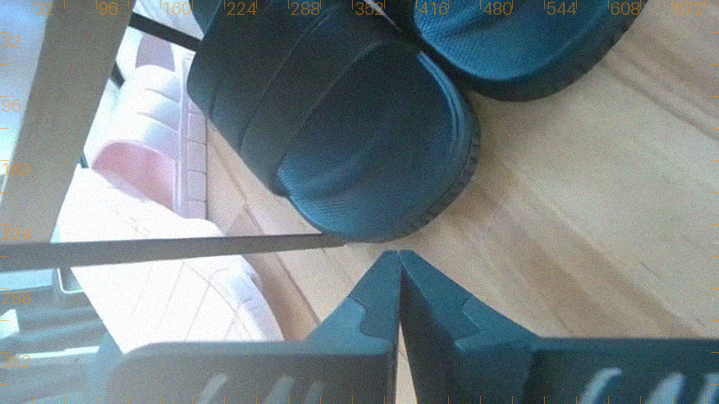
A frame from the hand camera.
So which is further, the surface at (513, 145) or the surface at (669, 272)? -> the surface at (513, 145)
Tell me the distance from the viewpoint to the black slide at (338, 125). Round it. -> 16 centimeters
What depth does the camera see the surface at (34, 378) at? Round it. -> 117 centimeters
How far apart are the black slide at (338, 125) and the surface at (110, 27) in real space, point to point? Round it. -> 10 centimeters
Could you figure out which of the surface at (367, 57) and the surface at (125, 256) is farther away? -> the surface at (367, 57)
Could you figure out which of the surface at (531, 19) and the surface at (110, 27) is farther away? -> the surface at (531, 19)
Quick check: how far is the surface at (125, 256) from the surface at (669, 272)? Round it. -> 18 centimeters
